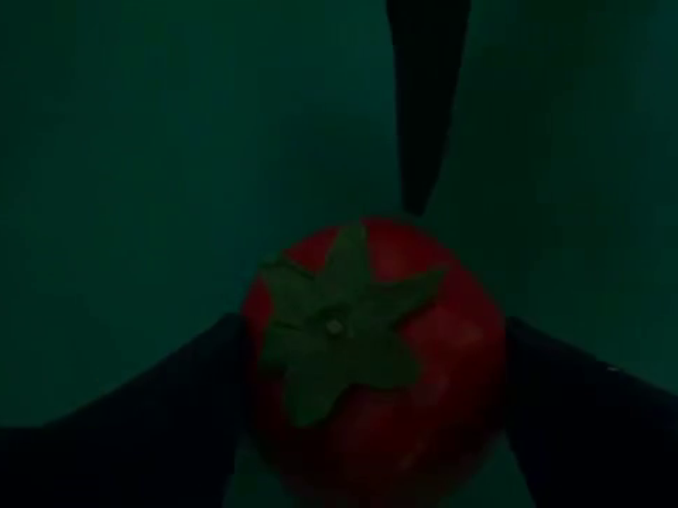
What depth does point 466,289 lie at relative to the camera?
9.8 centimetres

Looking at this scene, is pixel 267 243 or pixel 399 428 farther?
pixel 267 243

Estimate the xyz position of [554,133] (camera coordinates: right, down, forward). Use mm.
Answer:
(81, -46, 175)

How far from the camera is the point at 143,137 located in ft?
0.557

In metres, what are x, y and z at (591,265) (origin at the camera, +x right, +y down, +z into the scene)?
(0.087, 0.004, 0.160)

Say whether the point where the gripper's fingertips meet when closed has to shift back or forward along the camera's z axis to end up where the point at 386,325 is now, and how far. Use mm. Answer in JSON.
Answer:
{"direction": "back", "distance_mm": 19}

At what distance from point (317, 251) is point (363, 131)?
0.085 metres

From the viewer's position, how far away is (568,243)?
0.162 meters

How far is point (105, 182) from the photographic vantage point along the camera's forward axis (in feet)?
0.537

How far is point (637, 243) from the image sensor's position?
16.3 centimetres

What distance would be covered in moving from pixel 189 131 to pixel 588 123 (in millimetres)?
151

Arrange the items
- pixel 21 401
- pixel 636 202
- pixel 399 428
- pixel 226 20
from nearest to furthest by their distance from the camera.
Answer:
1. pixel 399 428
2. pixel 21 401
3. pixel 636 202
4. pixel 226 20

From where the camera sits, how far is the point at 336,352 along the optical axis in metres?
0.090

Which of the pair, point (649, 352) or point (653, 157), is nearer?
point (649, 352)

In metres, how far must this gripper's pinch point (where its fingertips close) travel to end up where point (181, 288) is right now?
0.075

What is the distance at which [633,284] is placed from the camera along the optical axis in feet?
0.519

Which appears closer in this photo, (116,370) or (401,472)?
(401,472)

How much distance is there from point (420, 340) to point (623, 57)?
16.7 cm

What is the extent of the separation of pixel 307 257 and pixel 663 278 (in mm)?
131

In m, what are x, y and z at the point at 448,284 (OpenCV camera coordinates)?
(0.023, 0.006, 0.096)

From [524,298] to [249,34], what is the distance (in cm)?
14.7

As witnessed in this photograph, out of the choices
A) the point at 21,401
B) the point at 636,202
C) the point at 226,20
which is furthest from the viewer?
the point at 226,20

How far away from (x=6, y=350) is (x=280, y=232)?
0.096 meters

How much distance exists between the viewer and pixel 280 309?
0.096 metres

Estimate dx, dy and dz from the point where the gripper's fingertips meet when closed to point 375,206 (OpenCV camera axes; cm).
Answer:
(0.5, -3.6, 5.4)

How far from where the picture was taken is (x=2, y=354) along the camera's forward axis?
0.471 feet

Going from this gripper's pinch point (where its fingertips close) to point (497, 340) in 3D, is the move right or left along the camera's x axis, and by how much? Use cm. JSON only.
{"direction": "right", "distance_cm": 2.5}
